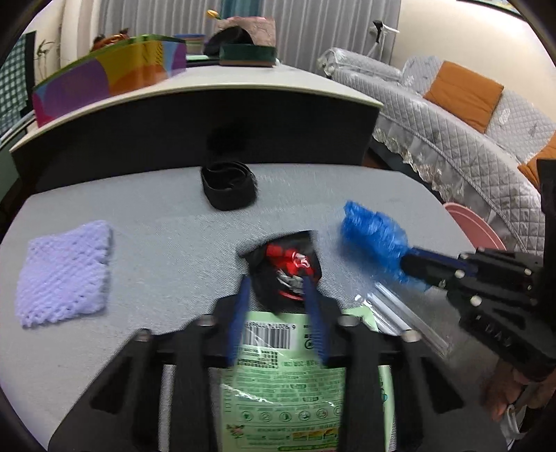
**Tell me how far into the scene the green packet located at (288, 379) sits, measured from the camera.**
about 9.2 centimeters

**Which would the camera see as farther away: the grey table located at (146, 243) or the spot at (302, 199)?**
the spot at (302, 199)

